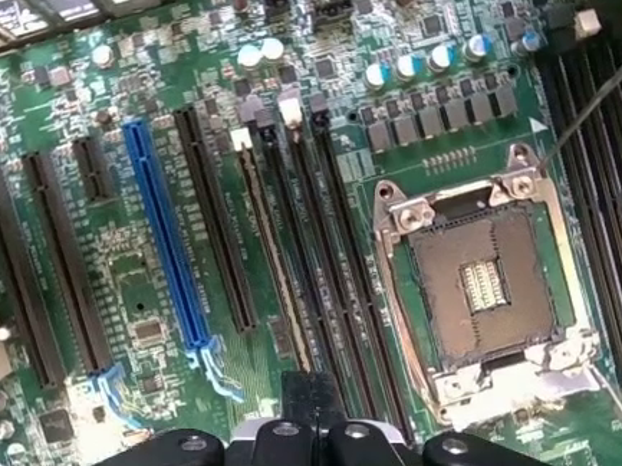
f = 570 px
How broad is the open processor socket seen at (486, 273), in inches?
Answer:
Roughly 3.0 inches.
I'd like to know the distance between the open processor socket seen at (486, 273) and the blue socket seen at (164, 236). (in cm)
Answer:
My estimate is 12.8 centimetres.
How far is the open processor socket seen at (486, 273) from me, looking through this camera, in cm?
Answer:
The camera is 22.5 centimetres from the open processor socket seen at (486, 273).
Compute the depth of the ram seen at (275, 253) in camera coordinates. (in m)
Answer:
Roughly 0.221 metres.
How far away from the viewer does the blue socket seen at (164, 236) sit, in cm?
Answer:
Roughly 21.5 centimetres.
